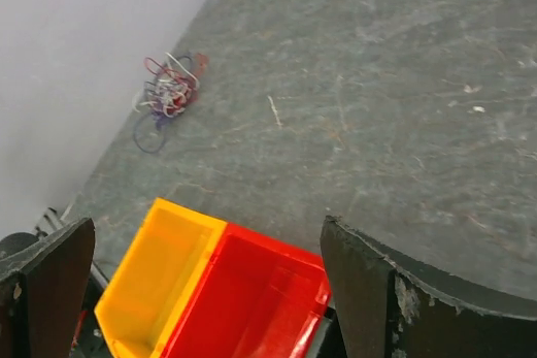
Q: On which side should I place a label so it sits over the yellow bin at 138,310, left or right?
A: Left.
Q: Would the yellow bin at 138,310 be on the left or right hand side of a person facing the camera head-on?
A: Right.
